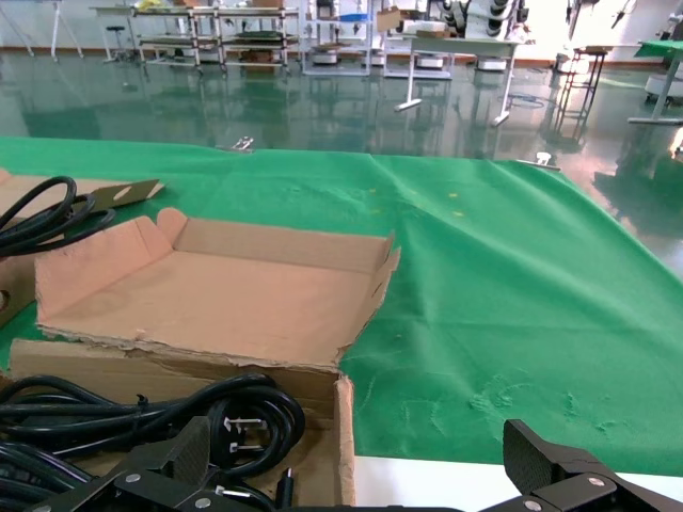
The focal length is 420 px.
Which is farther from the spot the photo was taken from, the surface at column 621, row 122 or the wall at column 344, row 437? It would be the surface at column 621, row 122.
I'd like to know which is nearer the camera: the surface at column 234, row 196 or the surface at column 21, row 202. The nearer one is the surface at column 21, row 202.
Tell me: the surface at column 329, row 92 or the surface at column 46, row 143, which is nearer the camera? I'd say the surface at column 46, row 143.
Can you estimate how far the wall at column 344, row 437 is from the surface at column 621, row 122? Just about 4179 millimeters.
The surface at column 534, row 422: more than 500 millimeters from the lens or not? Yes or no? No.
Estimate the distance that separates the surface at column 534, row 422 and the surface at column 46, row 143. It's about 897 millimeters.
